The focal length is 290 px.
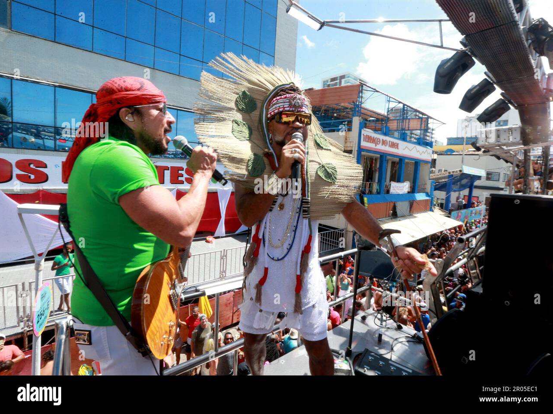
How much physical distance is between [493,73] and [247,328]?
13.5 feet

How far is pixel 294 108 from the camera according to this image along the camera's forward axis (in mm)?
1557

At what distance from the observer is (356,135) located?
1354cm

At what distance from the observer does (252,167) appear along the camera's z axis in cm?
155

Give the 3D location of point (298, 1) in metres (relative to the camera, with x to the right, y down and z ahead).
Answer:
(0.29, -2.72, 3.88)

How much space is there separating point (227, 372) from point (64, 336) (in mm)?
1762

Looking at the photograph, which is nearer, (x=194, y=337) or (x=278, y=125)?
(x=278, y=125)

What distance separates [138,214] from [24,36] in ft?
40.0

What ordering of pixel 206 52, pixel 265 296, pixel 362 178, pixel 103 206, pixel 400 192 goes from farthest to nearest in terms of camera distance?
pixel 400 192 > pixel 206 52 > pixel 362 178 > pixel 265 296 > pixel 103 206

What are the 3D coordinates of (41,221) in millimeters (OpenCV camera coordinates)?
(-4035, 250, 5075)

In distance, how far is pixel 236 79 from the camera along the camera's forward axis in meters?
1.79

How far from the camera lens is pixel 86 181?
1.12 metres

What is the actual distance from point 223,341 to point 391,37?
18.8 ft

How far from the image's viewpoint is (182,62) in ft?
42.9

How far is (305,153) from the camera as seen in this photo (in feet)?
5.18

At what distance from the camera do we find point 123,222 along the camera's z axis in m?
1.18

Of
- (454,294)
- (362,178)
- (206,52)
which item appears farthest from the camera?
(206,52)

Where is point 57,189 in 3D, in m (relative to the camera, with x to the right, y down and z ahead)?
(-6.60, -0.53, 8.88)

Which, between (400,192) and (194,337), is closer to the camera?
(194,337)

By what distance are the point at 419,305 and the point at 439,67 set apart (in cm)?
324

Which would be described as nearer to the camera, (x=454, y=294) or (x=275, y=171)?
(x=275, y=171)

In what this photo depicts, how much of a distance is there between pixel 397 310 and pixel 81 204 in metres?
2.80
